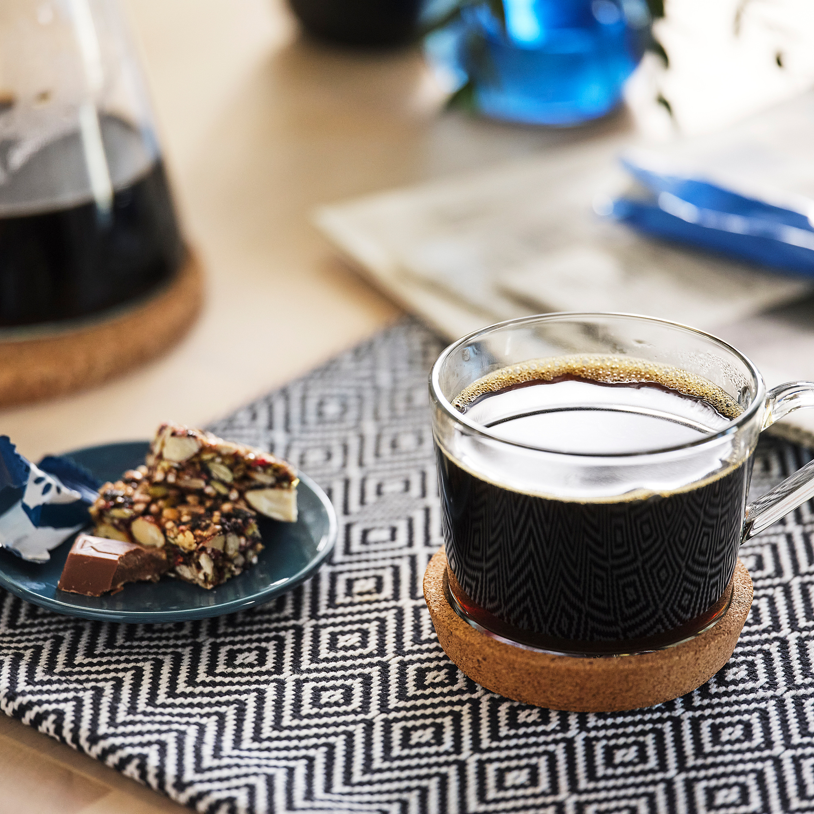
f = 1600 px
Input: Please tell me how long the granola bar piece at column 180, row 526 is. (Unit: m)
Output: Roughly 0.053 metres
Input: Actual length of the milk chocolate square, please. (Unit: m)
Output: Roughly 0.032 metres
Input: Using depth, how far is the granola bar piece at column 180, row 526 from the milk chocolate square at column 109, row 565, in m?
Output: Roughly 0.025 metres
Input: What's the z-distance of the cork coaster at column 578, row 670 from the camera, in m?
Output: Roughly 0.453 metres
